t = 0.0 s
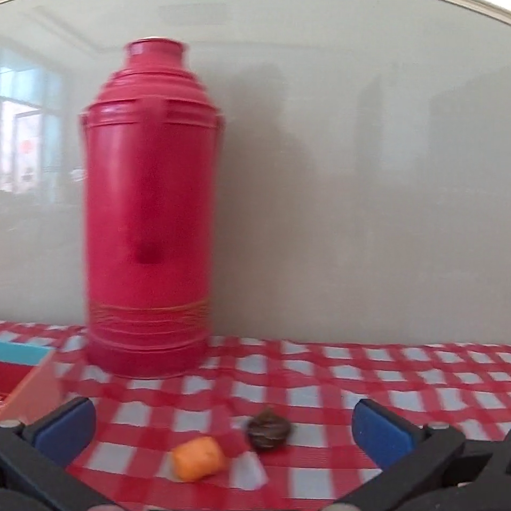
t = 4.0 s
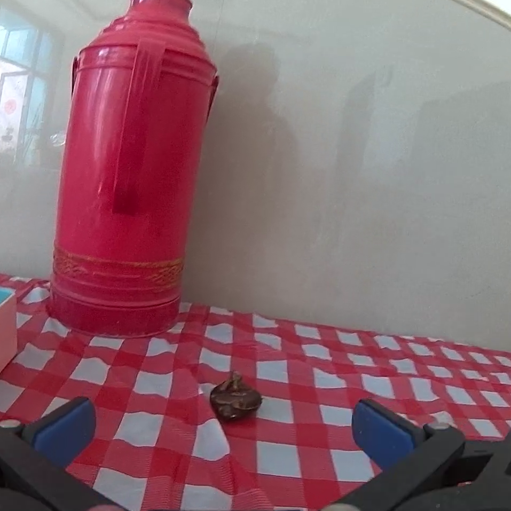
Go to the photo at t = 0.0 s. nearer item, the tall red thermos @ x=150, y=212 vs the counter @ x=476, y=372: the tall red thermos
